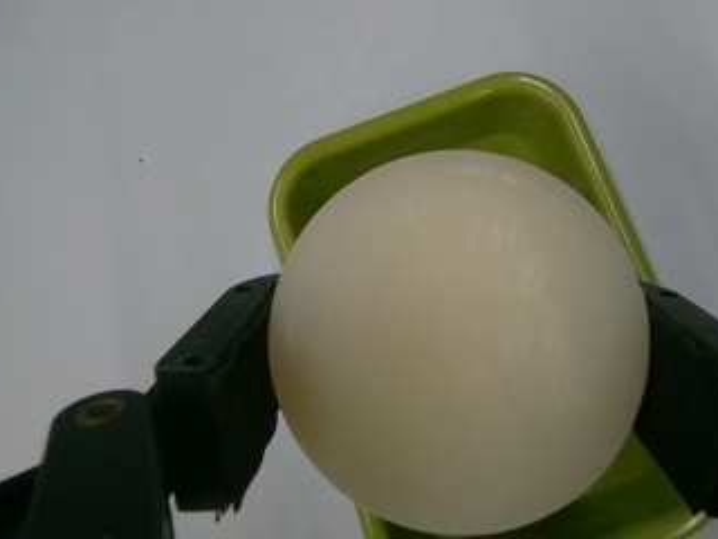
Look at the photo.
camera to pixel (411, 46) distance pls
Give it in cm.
17.9 cm.
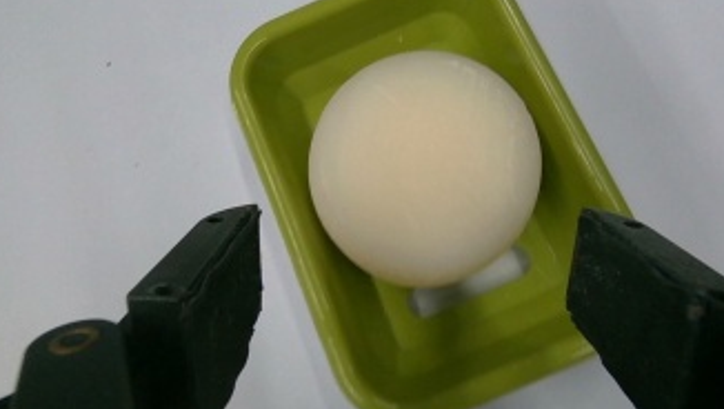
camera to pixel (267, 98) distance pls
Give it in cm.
15.8 cm.
